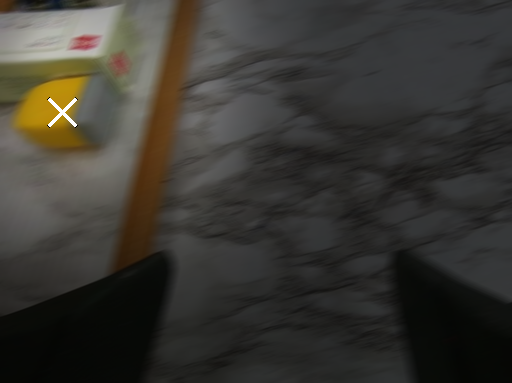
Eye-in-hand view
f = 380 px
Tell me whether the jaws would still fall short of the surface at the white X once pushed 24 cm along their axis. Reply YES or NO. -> NO.
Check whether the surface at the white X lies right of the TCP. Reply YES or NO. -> NO.
